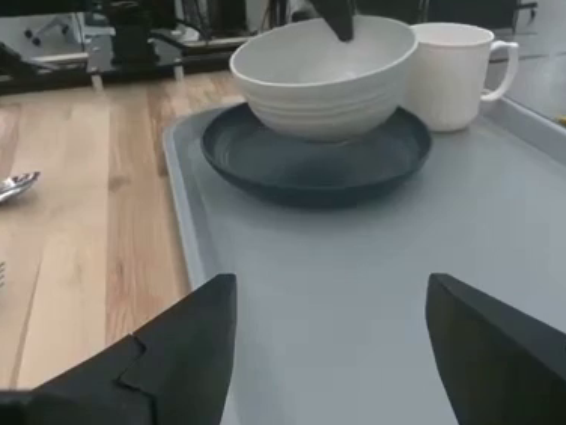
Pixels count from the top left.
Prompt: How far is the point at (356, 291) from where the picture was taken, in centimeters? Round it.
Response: Approximately 30 centimeters

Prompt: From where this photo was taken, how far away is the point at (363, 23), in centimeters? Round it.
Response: Approximately 44 centimeters

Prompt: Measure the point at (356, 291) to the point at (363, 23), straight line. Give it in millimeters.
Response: Approximately 258 millimeters

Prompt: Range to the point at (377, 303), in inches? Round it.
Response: Approximately 12 inches

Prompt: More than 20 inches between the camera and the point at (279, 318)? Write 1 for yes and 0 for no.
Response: 0

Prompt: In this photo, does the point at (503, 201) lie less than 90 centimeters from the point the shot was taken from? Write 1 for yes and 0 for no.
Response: 1

